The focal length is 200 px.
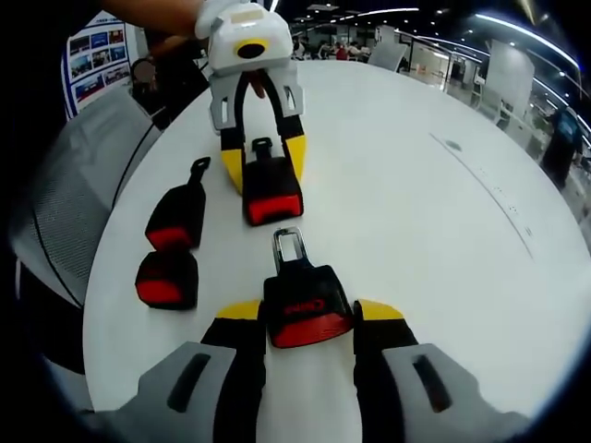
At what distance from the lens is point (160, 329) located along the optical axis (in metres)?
0.103

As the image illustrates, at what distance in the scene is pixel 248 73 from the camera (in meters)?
0.167

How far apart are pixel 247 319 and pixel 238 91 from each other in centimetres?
20.1

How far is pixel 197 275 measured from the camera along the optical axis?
5.29 inches

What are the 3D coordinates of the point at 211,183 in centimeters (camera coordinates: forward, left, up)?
(21.2, 10.8, 4.0)

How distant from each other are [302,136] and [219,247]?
0.131 meters

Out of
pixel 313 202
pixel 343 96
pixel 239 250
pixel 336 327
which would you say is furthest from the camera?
pixel 343 96

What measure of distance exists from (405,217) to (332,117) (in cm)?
24.1

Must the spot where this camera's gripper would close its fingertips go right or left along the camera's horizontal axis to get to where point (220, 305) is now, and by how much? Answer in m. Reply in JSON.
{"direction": "left", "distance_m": 0.063}

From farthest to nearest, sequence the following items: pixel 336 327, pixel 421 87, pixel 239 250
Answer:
pixel 421 87 → pixel 239 250 → pixel 336 327

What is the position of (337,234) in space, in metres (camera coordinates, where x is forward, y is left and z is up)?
(0.157, -0.029, -0.015)

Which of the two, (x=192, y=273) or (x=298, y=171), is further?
(x=298, y=171)

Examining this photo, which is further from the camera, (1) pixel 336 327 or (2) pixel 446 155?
(2) pixel 446 155

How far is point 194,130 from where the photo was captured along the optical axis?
13.42 inches

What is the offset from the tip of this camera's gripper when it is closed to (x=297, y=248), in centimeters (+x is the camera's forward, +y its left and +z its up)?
(2.1, 0.7, 3.8)

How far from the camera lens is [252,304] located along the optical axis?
0.096 m

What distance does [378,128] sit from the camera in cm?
28.8

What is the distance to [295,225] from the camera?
16.5 cm

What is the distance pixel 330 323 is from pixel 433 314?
0.273 feet

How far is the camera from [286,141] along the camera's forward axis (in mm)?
182

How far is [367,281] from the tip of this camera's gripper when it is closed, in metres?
0.045

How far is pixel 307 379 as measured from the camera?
0.088 m

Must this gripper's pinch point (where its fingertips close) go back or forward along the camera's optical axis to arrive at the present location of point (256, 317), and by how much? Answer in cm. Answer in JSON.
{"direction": "back", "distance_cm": 4.1}

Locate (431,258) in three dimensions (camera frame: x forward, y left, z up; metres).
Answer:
(0.134, -0.108, -0.035)

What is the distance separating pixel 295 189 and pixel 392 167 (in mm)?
132

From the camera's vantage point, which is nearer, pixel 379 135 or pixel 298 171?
pixel 298 171

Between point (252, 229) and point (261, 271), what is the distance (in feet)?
0.137
